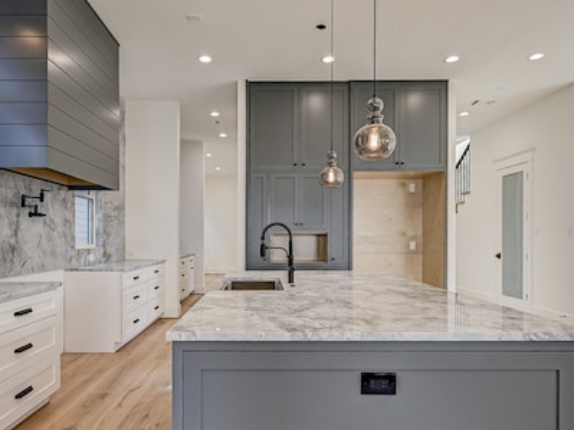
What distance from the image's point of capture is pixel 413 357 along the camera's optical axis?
4.31ft

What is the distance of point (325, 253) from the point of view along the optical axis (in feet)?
16.7

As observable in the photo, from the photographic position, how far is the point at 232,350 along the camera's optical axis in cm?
127

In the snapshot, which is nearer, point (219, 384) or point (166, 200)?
point (219, 384)

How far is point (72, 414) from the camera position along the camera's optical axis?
2463 millimetres

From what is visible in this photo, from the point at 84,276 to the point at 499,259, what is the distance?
20.9ft

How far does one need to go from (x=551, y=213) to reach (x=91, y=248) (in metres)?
6.14

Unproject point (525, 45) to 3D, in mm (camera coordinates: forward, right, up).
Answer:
(4408, 2384, 1688)

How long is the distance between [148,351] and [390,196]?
3.72 meters

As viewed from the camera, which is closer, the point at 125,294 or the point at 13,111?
the point at 13,111

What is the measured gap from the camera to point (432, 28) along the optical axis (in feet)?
13.0

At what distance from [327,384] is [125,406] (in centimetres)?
203

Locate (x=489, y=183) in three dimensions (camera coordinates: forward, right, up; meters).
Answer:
(7.26, 3.47, 0.51)

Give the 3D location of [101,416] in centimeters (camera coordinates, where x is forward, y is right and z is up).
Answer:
(247, -126, -137)

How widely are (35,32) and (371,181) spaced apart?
13.7 feet

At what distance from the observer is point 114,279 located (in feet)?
13.0

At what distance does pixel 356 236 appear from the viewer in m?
5.49

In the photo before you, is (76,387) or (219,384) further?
(76,387)

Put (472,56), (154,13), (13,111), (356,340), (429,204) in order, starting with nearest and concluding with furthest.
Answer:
1. (356,340)
2. (13,111)
3. (154,13)
4. (472,56)
5. (429,204)

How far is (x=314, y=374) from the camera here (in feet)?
4.24

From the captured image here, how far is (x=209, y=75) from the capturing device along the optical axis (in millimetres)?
4925

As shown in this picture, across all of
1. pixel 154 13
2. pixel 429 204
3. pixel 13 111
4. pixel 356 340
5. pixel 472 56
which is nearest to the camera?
pixel 356 340

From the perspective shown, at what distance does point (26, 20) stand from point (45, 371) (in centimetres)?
241
